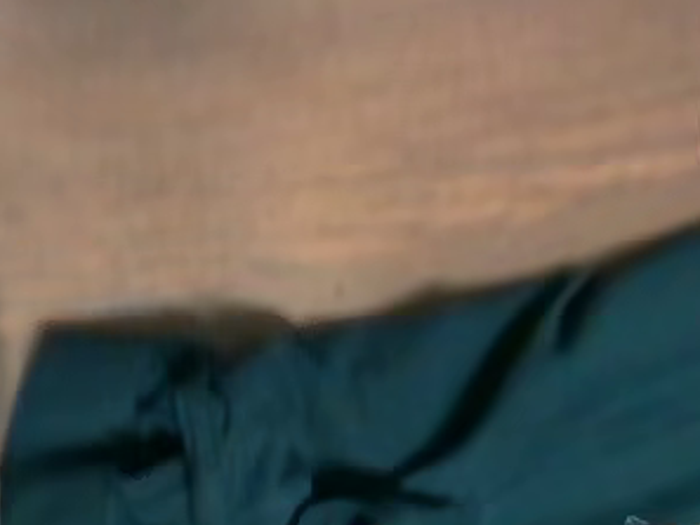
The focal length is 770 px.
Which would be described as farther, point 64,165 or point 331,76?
point 331,76

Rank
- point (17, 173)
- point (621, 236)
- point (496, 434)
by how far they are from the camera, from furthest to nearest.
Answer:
point (621, 236) > point (496, 434) > point (17, 173)

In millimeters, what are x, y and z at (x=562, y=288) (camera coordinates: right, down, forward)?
(126, 16, 484)

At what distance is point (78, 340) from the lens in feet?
1.308

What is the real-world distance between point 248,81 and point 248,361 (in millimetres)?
162

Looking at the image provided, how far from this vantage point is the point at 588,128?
1.654ft

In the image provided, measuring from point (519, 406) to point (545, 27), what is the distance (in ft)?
0.777

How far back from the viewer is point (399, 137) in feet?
1.532

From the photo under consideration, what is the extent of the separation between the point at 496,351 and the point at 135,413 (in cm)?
21.2

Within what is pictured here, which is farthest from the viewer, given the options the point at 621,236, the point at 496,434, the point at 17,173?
the point at 621,236

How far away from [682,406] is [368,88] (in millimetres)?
275

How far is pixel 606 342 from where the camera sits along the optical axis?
486 millimetres

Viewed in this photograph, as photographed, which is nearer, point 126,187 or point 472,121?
point 126,187

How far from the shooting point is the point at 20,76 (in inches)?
16.00

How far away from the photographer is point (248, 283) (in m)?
0.430

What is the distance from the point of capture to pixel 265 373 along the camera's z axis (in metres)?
0.424

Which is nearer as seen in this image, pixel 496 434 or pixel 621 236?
pixel 496 434

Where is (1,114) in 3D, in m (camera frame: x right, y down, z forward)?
(-0.191, -0.082, 0.401)

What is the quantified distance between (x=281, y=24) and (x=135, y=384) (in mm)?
226

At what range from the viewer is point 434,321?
0.457m

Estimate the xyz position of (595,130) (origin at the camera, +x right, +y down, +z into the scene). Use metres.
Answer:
(0.151, -0.082, 0.505)

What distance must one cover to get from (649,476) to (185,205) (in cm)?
32.3

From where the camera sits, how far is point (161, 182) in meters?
0.422
